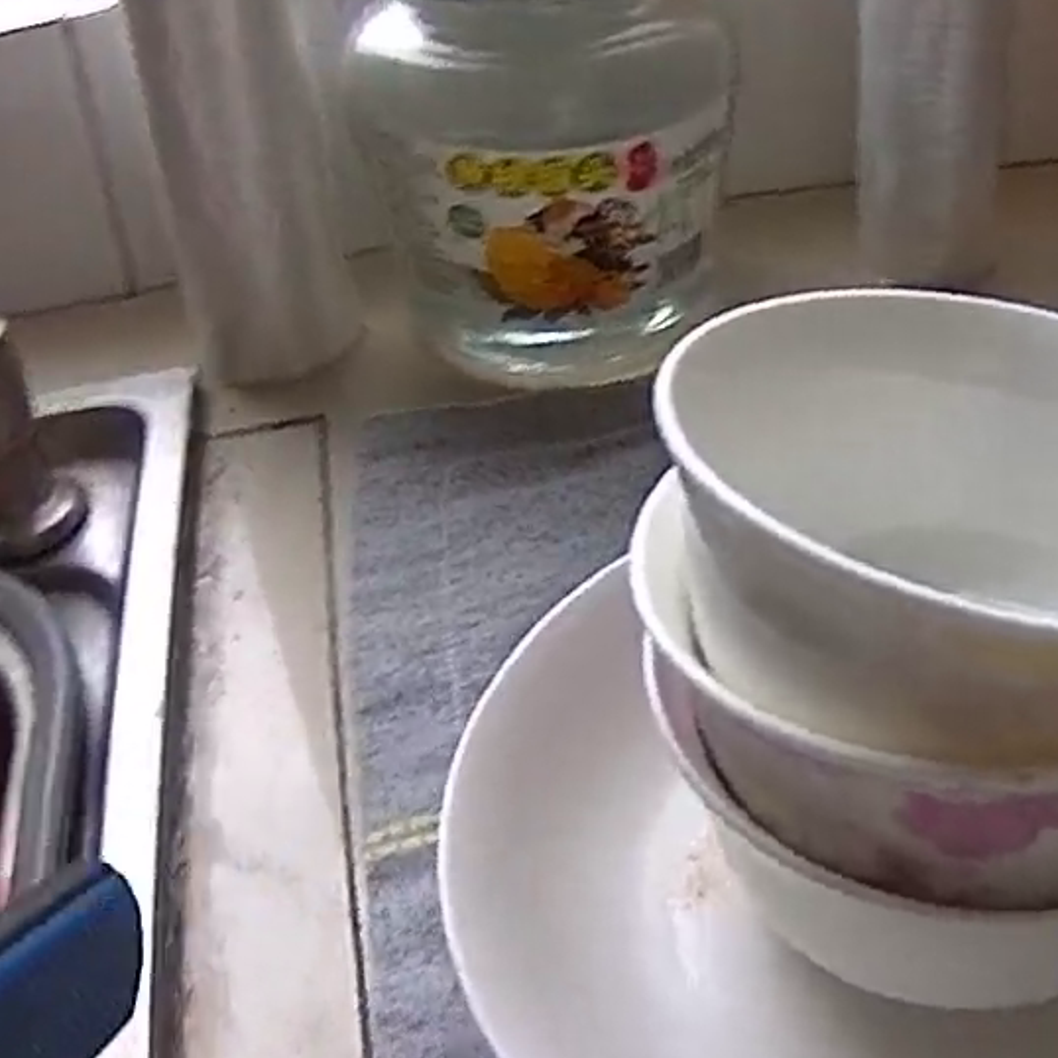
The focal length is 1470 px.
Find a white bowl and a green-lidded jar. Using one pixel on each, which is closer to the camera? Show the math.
White bowl: pixel (976, 529), depth ≈ 25.2 cm
Green-lidded jar: pixel (539, 85), depth ≈ 39.2 cm
Comparison: 25.2 < 39.2
Closer: white bowl
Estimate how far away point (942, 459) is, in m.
0.25
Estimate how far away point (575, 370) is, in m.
0.44
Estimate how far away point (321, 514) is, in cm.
40.4
